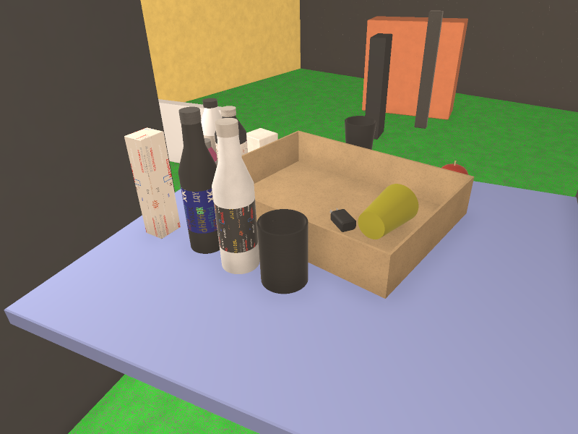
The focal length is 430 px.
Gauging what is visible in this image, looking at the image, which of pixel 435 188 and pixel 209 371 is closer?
pixel 209 371

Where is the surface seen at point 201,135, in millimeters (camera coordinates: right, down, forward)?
(-127, -119, 635)

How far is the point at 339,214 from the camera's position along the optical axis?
30.11 inches

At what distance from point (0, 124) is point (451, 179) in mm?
851

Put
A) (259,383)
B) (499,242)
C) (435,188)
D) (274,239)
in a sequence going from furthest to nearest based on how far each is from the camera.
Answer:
(435,188)
(499,242)
(274,239)
(259,383)

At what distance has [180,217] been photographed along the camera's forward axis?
2.679ft

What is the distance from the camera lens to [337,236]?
62.0 centimetres

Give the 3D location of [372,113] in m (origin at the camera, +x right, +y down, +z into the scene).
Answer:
(0.542, -0.674, 2.820)

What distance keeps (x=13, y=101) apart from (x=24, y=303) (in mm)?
436

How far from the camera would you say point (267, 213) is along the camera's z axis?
624 mm

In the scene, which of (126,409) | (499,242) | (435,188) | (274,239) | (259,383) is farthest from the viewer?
(126,409)

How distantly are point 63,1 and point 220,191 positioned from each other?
0.619m

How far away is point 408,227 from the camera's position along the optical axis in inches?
29.96

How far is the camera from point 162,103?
2.472 metres

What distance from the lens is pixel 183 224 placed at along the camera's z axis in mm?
794

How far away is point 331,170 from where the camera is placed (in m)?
0.969

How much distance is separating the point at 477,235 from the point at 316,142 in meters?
0.395

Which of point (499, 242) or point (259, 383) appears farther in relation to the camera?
point (499, 242)

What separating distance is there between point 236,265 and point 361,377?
0.829 feet

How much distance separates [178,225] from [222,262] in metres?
0.156

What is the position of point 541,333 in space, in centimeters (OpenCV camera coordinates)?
(31.9, 14.6, 54.7)

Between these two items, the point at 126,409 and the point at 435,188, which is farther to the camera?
the point at 126,409

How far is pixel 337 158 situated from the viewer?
0.945 meters
